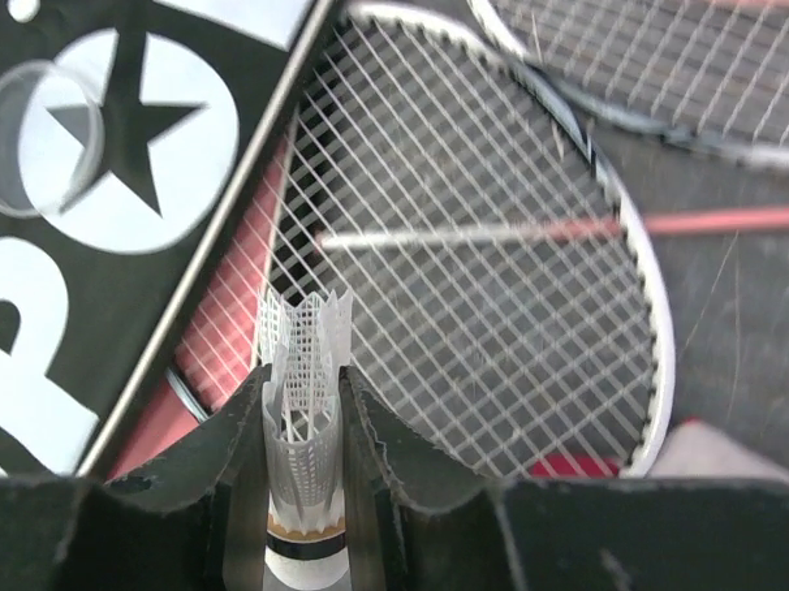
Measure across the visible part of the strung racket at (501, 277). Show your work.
True size: about 19.6 cm
Opposite edges: (313, 87), (660, 439)
Size in pixels = sqrt((660 - 313)^2 + (439 - 87)^2) = 494 px
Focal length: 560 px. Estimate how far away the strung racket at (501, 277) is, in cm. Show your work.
Distance from the camera = focal length * true size / size in pixels = 560 * 19.6 / 494 = 22.2 cm
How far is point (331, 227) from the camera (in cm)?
24.9
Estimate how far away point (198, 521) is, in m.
0.050
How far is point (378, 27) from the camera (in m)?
0.244
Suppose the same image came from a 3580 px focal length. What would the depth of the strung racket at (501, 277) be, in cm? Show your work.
Distance from the camera = focal length * true size / size in pixels = 3580 * 19.6 / 494 = 142.0 cm
